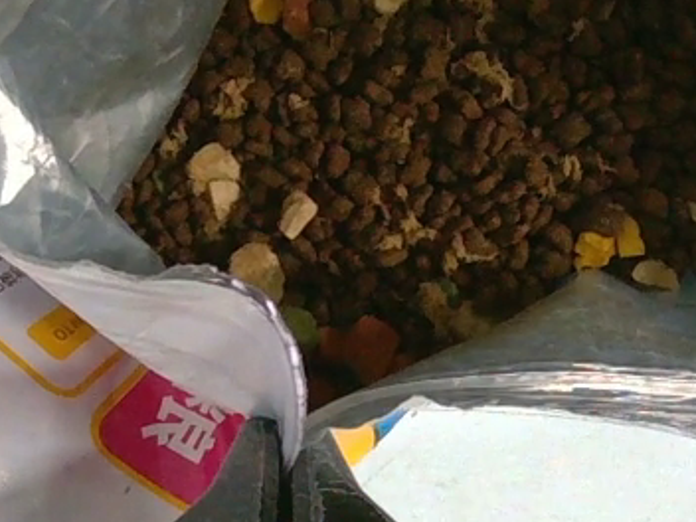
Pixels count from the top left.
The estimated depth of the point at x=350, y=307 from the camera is 22.2 centimetres.
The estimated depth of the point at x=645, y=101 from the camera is 20.4 centimetres.
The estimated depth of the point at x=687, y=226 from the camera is 20.3 centimetres.
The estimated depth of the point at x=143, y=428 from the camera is 17.2 centimetres.
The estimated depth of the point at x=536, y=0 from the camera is 21.0 centimetres.
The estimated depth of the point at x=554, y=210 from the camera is 21.0 centimetres.
